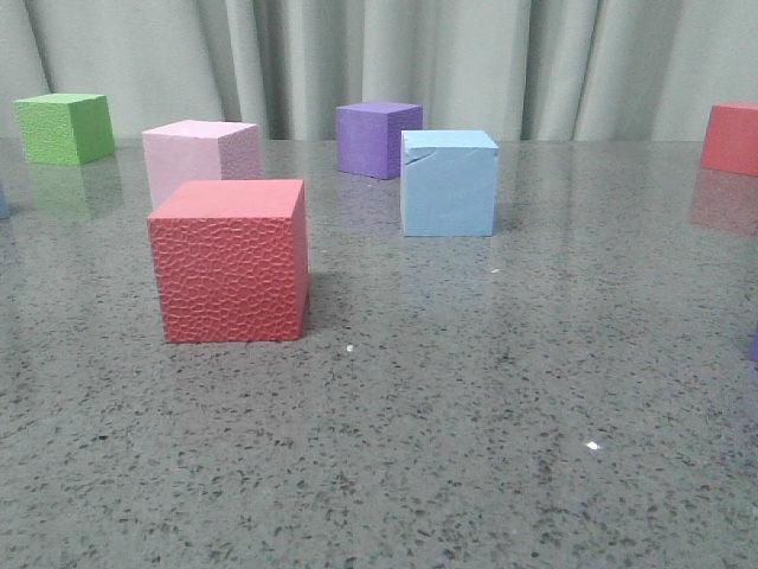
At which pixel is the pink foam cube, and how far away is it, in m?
(175, 152), 0.414 m
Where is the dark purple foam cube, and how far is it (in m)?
(367, 134), 0.523 m
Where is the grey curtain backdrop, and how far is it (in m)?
(548, 70), 0.686 m
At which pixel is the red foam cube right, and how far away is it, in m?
(724, 145), 0.549 m
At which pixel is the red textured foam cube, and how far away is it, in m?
(227, 256), 0.249 m
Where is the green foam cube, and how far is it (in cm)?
(55, 128), 56.0 cm
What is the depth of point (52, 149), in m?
0.570
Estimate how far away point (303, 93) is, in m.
0.695
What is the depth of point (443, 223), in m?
0.388
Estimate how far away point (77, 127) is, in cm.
56.1
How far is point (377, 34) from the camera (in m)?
0.655
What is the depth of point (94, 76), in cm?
69.4
